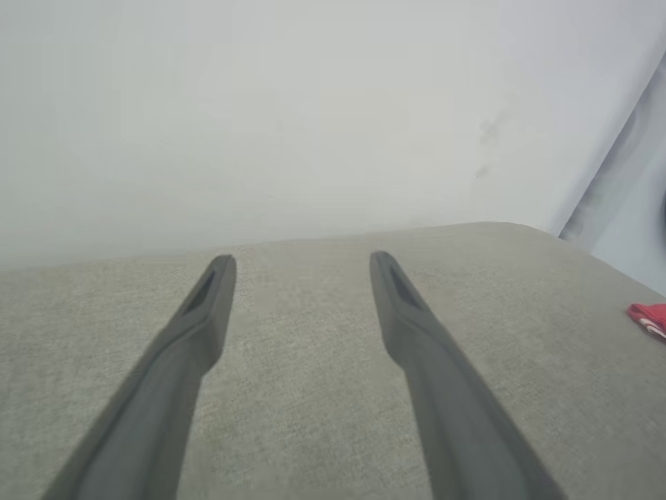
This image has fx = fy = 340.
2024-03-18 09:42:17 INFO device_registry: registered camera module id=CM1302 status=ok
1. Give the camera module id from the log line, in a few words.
The id is CM1302.
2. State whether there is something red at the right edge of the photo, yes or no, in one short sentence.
Yes, there is something red at the right edge.
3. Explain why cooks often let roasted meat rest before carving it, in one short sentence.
Resting helps the meat keep more of its juices when it is cut.
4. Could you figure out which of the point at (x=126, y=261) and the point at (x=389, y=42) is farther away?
The point at (x=389, y=42)
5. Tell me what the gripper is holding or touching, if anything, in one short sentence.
The gripper's fingers are open and it isn't holding anything.
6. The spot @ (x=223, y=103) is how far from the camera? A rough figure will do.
42cm
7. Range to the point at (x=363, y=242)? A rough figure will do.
40cm
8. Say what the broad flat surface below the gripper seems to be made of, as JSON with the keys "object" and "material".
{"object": "broad flat surface", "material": "woven fabric"}
